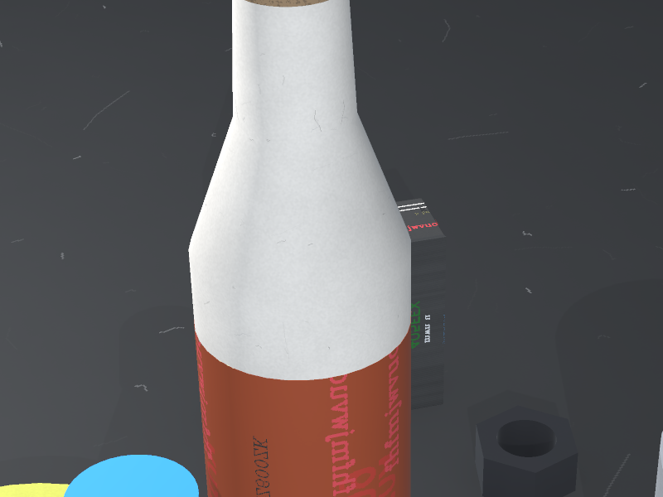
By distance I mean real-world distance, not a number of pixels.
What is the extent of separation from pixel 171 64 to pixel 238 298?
1.494 feet

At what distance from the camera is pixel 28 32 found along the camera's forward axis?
0.903 meters

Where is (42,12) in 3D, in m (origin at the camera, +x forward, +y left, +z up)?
(0.926, 0.161, 0.132)

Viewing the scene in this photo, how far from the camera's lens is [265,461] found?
0.452 m

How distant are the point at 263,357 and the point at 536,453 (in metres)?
0.180

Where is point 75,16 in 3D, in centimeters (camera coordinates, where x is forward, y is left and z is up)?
(92.0, 14.1, 12.8)

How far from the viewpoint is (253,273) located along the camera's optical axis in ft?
1.390

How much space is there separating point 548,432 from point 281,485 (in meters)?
0.149

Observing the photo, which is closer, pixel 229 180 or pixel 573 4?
pixel 229 180

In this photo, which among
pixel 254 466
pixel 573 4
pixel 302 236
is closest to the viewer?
pixel 302 236

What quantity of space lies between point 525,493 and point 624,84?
330mm

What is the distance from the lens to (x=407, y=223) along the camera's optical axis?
1.907 feet

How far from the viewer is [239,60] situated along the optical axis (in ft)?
1.348

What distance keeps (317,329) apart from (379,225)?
1.22 inches

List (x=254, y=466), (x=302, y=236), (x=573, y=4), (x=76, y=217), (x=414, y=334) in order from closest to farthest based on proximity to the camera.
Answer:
(x=302, y=236) < (x=254, y=466) < (x=414, y=334) < (x=76, y=217) < (x=573, y=4)

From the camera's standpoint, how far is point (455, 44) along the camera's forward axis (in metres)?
0.878

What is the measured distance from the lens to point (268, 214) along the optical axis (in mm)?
419

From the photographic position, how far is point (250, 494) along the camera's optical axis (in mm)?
461

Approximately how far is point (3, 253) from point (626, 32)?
14.33 inches

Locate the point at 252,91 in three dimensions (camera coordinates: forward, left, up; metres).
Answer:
(0.411, 0.020, 0.039)

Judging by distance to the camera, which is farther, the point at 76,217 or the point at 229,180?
the point at 76,217

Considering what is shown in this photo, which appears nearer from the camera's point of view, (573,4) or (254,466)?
(254,466)

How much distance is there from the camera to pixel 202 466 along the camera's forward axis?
23.08 inches
